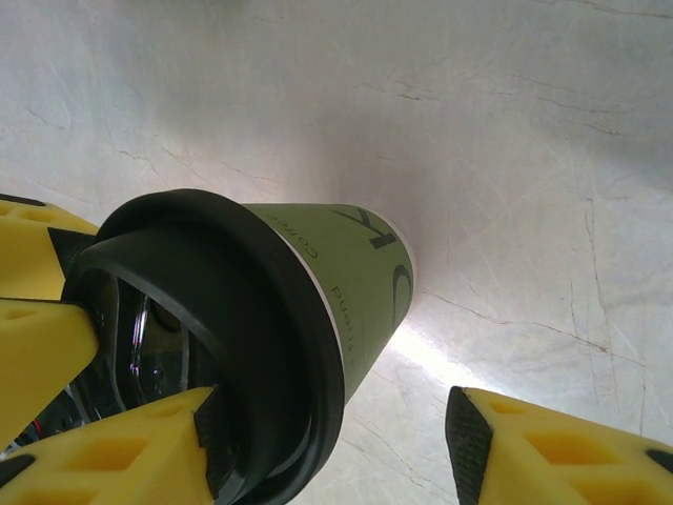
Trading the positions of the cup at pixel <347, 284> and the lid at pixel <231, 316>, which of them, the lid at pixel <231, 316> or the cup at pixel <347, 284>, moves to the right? The lid.
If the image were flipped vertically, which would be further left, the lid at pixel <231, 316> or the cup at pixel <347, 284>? The lid.
